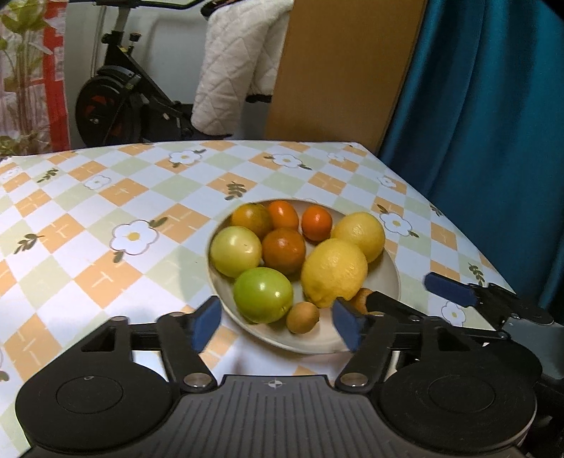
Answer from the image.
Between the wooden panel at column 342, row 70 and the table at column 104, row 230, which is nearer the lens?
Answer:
the table
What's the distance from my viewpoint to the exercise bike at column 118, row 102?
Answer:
91.9 centimeters
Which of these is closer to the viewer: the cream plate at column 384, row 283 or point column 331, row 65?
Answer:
the cream plate at column 384, row 283
